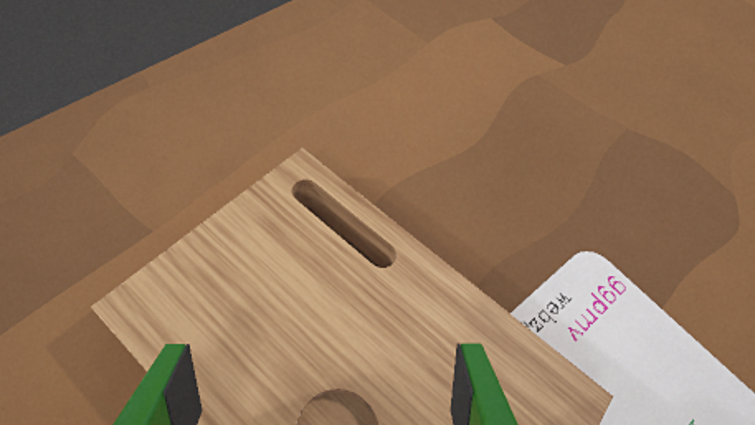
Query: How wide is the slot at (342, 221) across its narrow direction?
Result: 1.1 cm
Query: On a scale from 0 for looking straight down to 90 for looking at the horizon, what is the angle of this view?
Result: 33°
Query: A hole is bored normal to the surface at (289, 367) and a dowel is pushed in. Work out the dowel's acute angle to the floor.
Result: 90°
